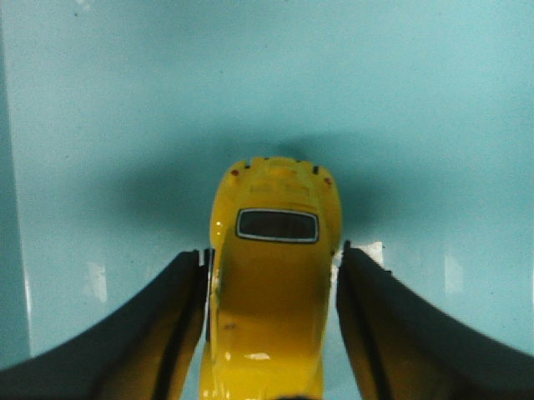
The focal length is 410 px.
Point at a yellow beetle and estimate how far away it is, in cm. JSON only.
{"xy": [275, 231], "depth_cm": 12.1}
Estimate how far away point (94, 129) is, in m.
0.175
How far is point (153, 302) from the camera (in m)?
0.088
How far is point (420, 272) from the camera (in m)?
0.182
